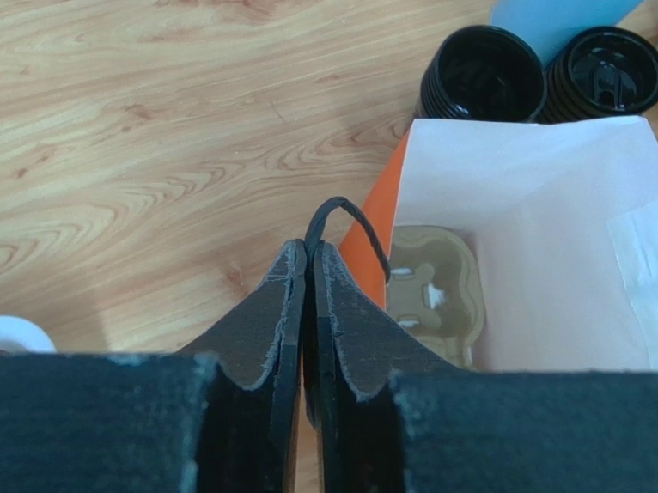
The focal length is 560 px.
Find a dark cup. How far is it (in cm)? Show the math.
Location: (485, 86)
Opposite edges: (426, 70), (544, 76)
Size in pixels = sqrt((544 - 426)^2 + (76 - 70)^2) = 118 px
Real size: about 9.5 cm
Depth = focal length * real size / size in pixels = 560 * 9.5 / 118 = 45.1 cm
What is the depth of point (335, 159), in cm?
52.5
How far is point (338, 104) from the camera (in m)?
0.54
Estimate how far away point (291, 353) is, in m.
0.08
